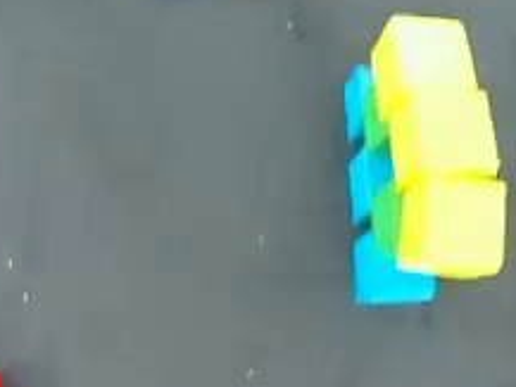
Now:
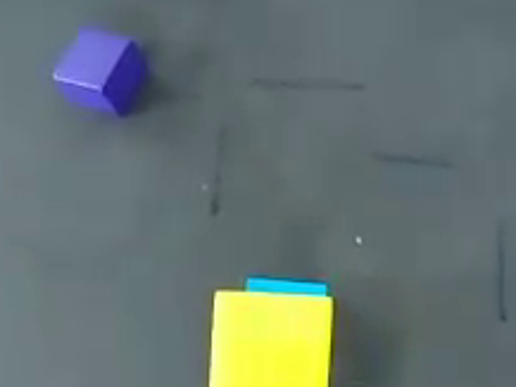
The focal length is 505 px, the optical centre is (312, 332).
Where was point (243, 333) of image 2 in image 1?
[422, 45]
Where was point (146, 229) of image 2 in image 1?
[247, 57]
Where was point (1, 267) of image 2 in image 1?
[102, 104]
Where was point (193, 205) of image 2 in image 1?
[285, 37]
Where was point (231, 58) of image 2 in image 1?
out of view
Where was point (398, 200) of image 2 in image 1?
hidden
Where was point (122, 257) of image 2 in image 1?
[229, 79]
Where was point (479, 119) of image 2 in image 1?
out of view
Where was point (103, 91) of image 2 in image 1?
out of view
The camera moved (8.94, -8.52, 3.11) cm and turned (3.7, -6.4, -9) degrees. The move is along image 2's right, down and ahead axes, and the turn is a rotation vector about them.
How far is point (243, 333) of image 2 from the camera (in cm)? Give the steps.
Same point in image 1: (422, 45)
Lens distortion: too large to triangulate
Estimated depth: about 12.6 cm
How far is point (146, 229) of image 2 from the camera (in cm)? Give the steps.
Same point in image 1: (247, 57)
Lens distortion: too large to triangulate
Estimated depth: about 21.5 cm
